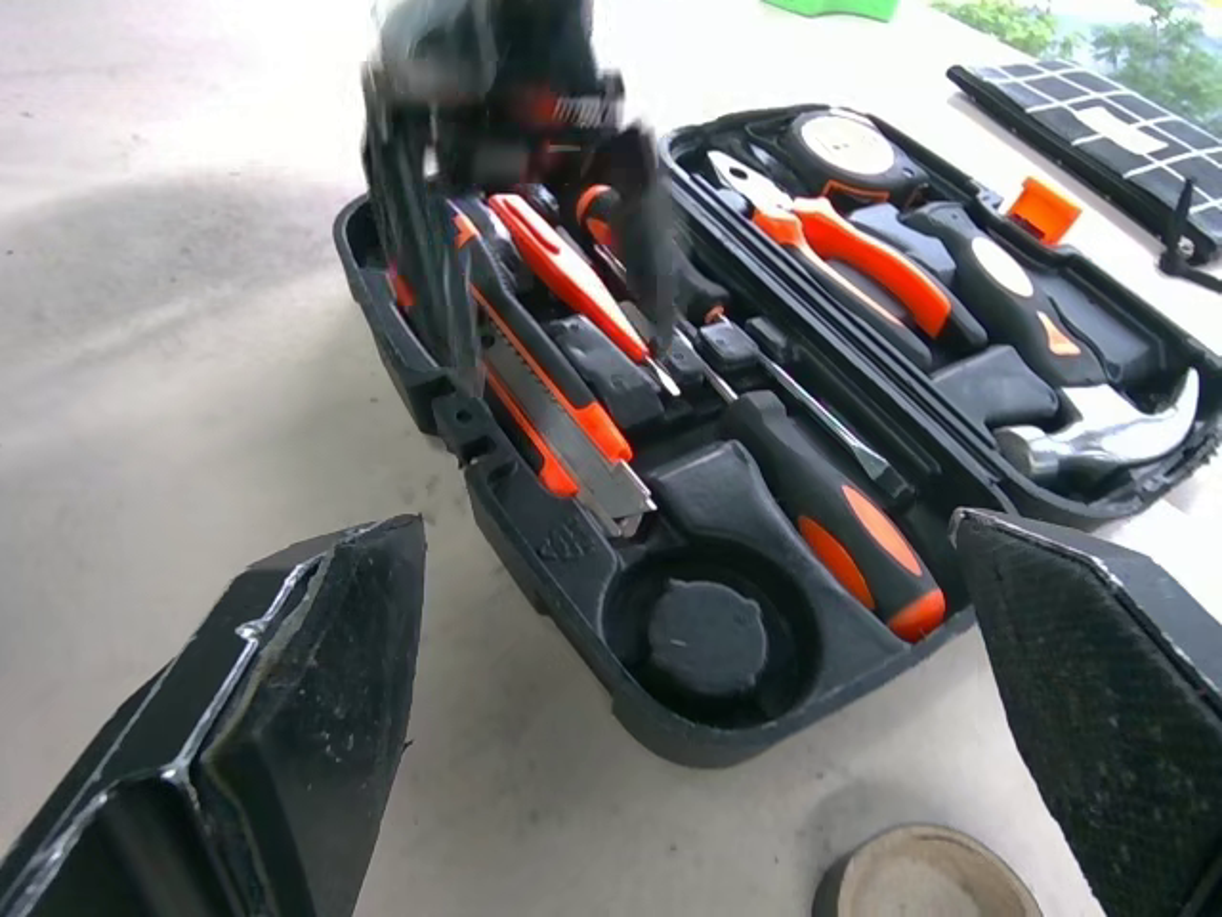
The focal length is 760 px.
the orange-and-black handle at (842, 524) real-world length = 0.091 metres
